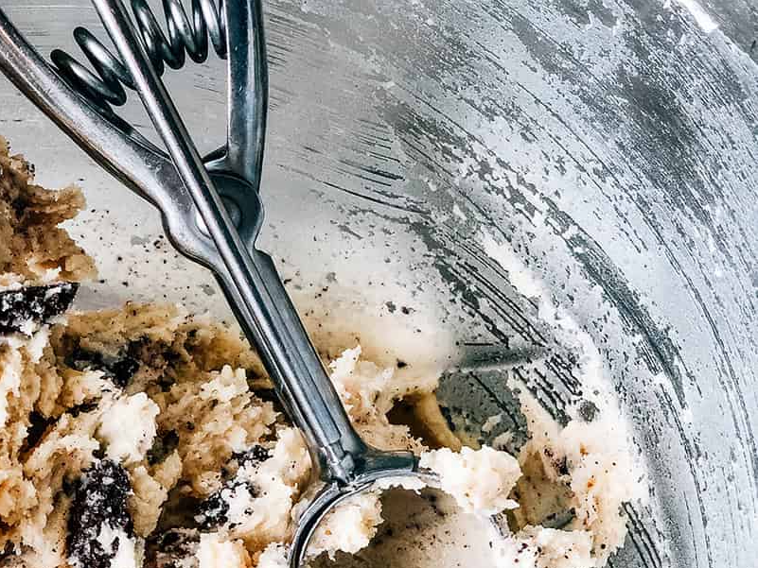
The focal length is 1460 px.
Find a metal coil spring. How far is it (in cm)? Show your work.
Location: (154, 42)
Endpoints: (70, 87), (222, 1)
Size in the image = sqrt((222 - 70)^2 + (87 - 1)^2) = 175 px
True size: about 3.2 cm
Distance from the camera = focal length * true size / size in the image = 1460 * 3.2 / 175 = 26.7 cm
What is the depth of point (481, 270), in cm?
32.8
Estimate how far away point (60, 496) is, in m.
0.273
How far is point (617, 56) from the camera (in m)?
0.290
